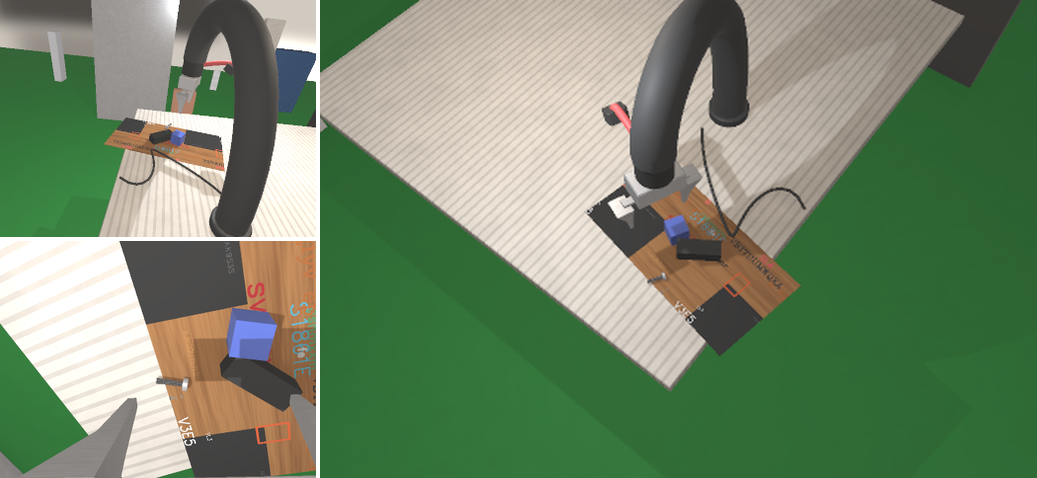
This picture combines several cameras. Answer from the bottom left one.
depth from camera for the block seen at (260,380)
approx. 11.3 inches

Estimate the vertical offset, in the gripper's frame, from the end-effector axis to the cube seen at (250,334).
up by 0.6 inches

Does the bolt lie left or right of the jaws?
left

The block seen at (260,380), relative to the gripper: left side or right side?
right

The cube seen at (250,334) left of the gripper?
nope

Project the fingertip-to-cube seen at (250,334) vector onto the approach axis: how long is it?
approx. 3.4 inches

